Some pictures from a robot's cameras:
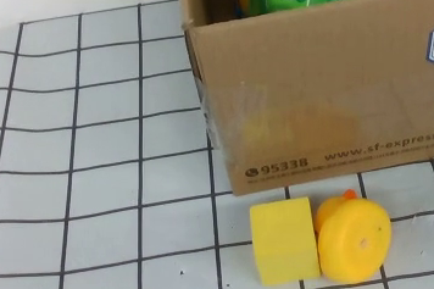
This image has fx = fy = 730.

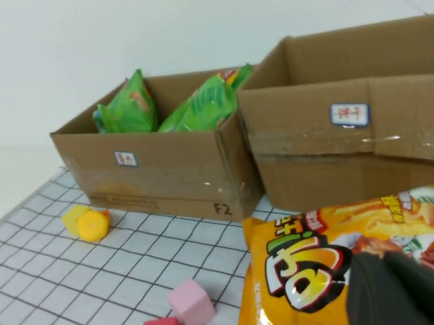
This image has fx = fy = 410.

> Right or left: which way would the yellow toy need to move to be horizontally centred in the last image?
right
